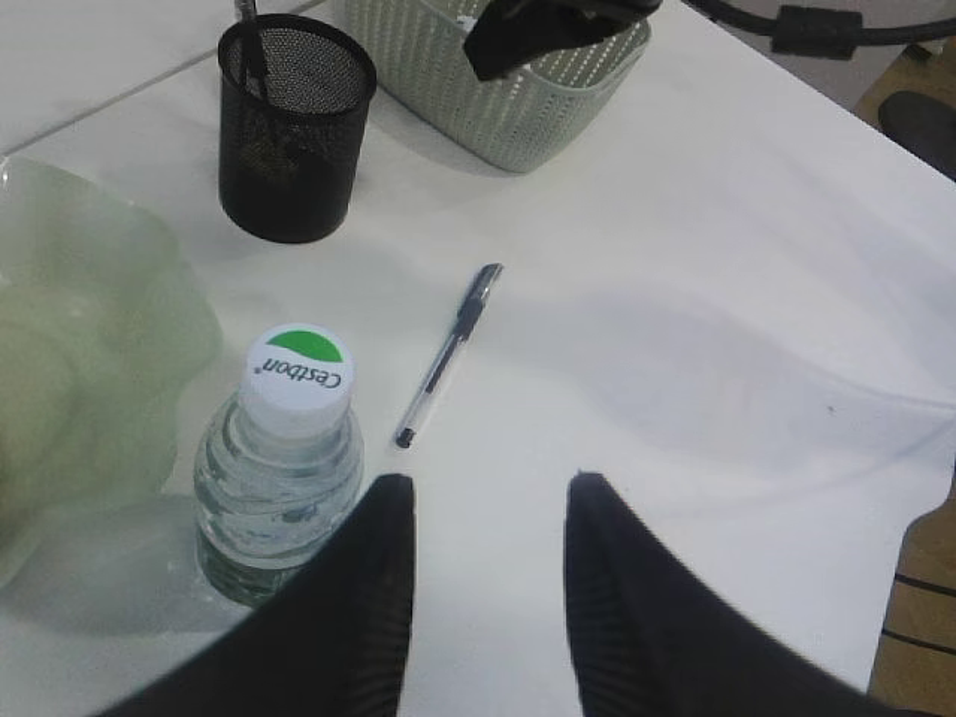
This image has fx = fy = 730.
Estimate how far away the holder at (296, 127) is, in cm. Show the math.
Real span ~ 7.7 cm
Opposite edges: (219, 111), (360, 144)
Apparent span = sqrt((360 - 219)**2 + (144 - 111)**2) = 145 px
Distance = focal length * real span / apparent span = 730 * 7.7 / 145 = 38.8 cm
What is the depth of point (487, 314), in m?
0.48
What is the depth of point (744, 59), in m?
0.76
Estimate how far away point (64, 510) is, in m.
0.30
